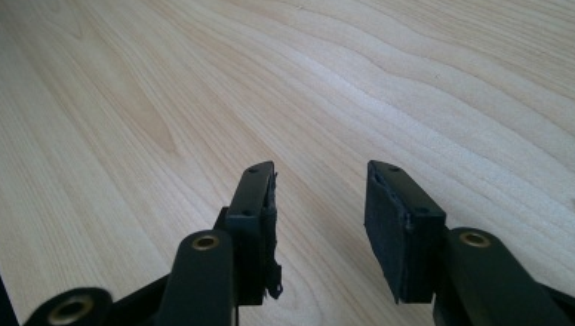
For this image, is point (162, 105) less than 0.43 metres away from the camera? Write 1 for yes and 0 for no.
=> 1
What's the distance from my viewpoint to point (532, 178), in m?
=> 0.127 metres
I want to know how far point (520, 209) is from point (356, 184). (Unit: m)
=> 0.065 metres
